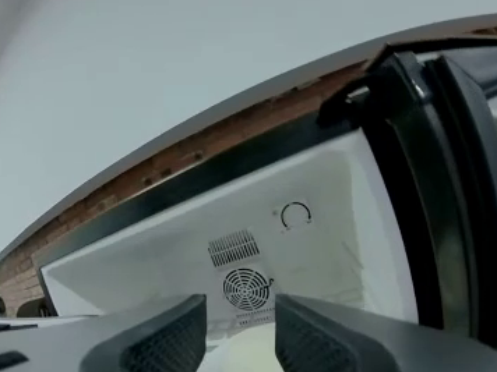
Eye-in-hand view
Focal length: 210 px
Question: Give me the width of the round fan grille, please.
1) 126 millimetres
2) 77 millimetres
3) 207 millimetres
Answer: 2

